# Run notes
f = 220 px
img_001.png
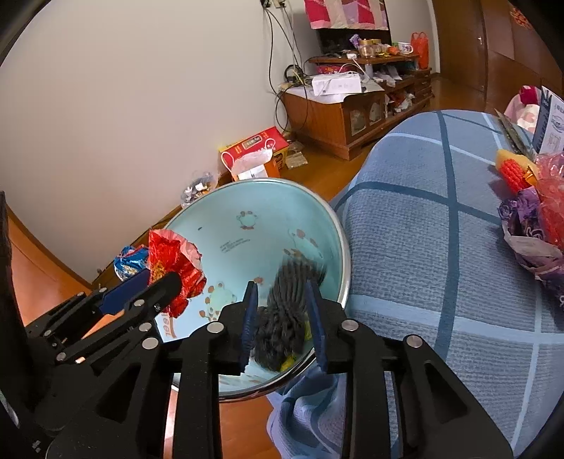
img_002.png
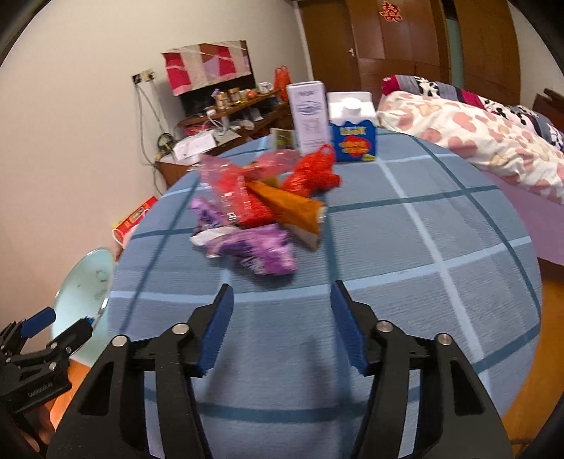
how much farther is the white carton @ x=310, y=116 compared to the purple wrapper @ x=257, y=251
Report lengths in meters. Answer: About 0.125 meters further away.
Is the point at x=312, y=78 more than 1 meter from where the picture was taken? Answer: Yes.
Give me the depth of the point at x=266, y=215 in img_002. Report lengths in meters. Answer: 0.229 meters, roughly.
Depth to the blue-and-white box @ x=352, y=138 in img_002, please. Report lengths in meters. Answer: 0.303 meters.
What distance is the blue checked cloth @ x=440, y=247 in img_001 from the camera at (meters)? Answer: Depth: 0.123 meters.
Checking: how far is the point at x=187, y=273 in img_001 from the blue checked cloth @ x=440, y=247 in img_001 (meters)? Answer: Around 0.189 meters.
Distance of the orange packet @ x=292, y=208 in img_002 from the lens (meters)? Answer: 0.212 meters from the camera.
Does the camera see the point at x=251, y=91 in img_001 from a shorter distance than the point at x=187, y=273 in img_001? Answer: No.
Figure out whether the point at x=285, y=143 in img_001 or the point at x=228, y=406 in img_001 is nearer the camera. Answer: the point at x=228, y=406 in img_001
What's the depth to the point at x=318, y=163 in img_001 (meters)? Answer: Estimated at 1.213 meters.
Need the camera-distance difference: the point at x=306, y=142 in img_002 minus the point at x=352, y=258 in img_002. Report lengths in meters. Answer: Roughly 0.149 meters farther from the camera.
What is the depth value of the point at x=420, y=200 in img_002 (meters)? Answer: Looks like 0.228 meters.
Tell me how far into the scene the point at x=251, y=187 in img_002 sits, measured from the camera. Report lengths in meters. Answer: The camera is 0.248 meters from the point at x=251, y=187 in img_002.
